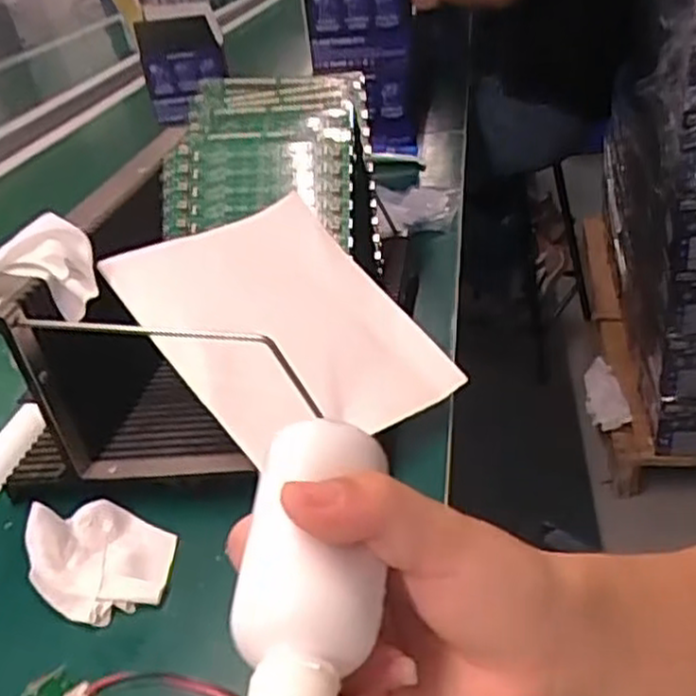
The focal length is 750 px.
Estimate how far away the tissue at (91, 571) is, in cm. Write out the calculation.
Edges: (24, 545), (177, 545)
Real size ≈ 10.1 cm
Size in pixels = 177 - 24 = 153 px
Depth = focal length · real size / size in pixels = 750 · 10.1 / 153 = 49.5 cm
